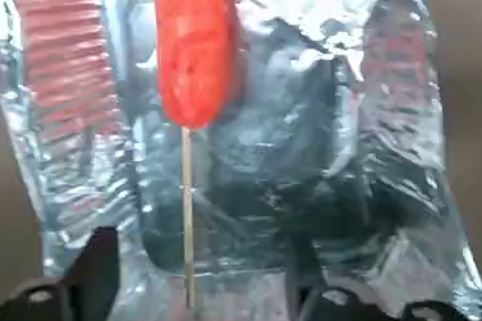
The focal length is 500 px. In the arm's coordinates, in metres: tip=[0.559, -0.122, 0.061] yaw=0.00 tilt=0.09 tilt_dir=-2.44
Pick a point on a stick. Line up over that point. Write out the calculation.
Stick: pixel (187, 223)
Where the gripper would land: (223, 179)
Gap right in the picture ≈ -0.016 m
Gap up in the picture ≈ -0.020 m
Picture right, in the arm's axes = (cos(yaw), sin(yaw)) = (cos(0.00), sin(0.00)) = (1.000, 0.000)
Picture up, in the arm's axes = (-sin(yaw), cos(yaw)) = (0.000, 1.000)
Move = gap right · picture right + gap up · picture up = -0.016 · (1.000, 0.000) + (-0.020) · (0.000, 1.000) = (-0.016, -0.020) m
Goal = tip + move = (0.559, -0.122) + (-0.016, -0.020) = (0.543, -0.142) m
Distance to move = √((-0.016)² + (-0.020)²) = 0.026 m
Lined up before the move (within 0.02 m)? 0.026 ≥ 0.02, so no
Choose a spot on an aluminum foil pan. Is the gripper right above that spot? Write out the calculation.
Aluminum foil pan: pixel (394, 134)
Where the gripper would land: (223, 179)
Gap right in the picture ≈ 0.064 m
Gap up in the picture ≈ 0.031 m
Picture right, in the arm's axes = (cos(yaw), sin(yaw)) = (cos(0.00), sin(0.00)) = (1.000, 0.000)
Picture up, in the arm's axes = (-sin(yaw), cos(yaw)) = (0.000, 1.000)
Move = gap right · picture right + gap up · picture up = 0.064 · (1.000, 0.000) + 0.031 · (0.000, 1.000) = (0.064, 0.031) m
Goal = tip + move = (0.559, -0.122) + (0.064, 0.031) = (0.623, -0.091) m
Distance to move = √(0.064² + 0.031²) = 0.071 m
Lined up (within 0.02 m)? 0.071 ≥ 0.02, so no
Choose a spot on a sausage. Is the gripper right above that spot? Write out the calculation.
Sausage: pixel (191, 19)
Where the gripper would land: (223, 179)
Gap right in the picture ≈ -0.011 m
Gap up in the picture ≈ 0.070 m
Picture right, in the arm's axes = (cos(yaw), sin(yaw)) = (cos(0.00), sin(0.00)) = (1.000, 0.000)
Picture up, in the arm's axes = (-sin(yaw), cos(yaw)) = (0.000, 1.000)
Move = gap right · picture right + gap up · picture up = -0.011 · (1.000, 0.000) + 0.070 · (0.000, 1.000) = (-0.011, 0.070) m
Goal = tip + move = (0.559, -0.122) + (-0.011, 0.070) = (0.548, -0.052) m
Distance to move = √((-0.011)² + 0.070²) = 0.071 m
Lined up (within 0.02 m)? 0.071 ≥ 0.02, so no
